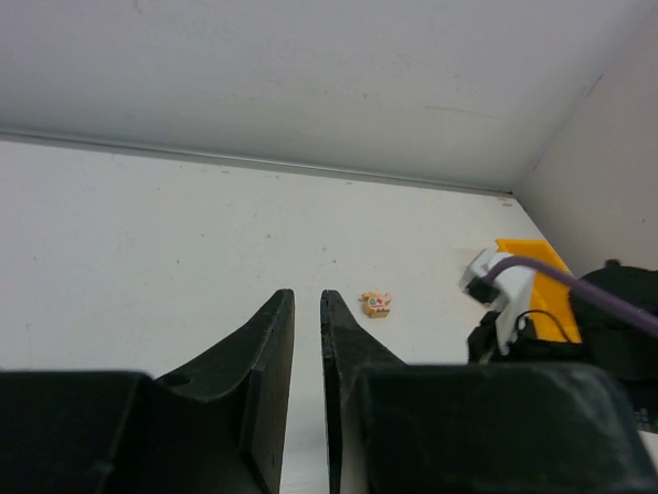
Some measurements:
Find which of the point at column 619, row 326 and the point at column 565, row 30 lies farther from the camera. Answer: the point at column 565, row 30
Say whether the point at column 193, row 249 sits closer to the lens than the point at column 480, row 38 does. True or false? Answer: true
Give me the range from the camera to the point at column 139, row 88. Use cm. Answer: 65.4 cm
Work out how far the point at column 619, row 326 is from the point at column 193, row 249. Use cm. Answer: 47.5 cm
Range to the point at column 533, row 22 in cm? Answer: 74.0 cm
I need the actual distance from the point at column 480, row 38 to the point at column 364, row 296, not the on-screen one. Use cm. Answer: 49.1 cm
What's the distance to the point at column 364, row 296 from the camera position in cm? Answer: 60.8 cm
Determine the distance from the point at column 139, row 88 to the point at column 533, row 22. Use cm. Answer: 66.3 cm
